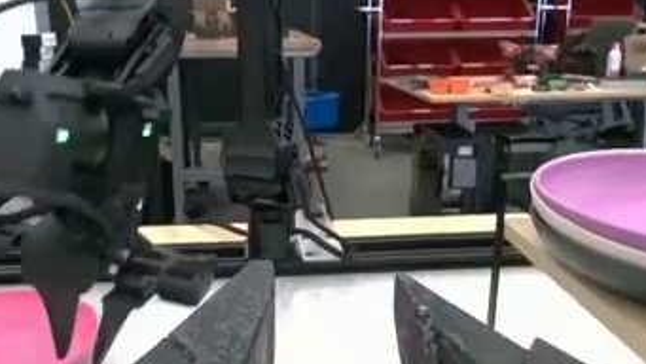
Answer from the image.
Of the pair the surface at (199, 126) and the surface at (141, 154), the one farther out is the surface at (199, 126).
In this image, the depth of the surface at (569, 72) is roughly 3.24 m.
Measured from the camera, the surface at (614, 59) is 3.18 m away.
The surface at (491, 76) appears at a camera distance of 3.32 m.
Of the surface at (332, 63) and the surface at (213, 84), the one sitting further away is the surface at (332, 63).
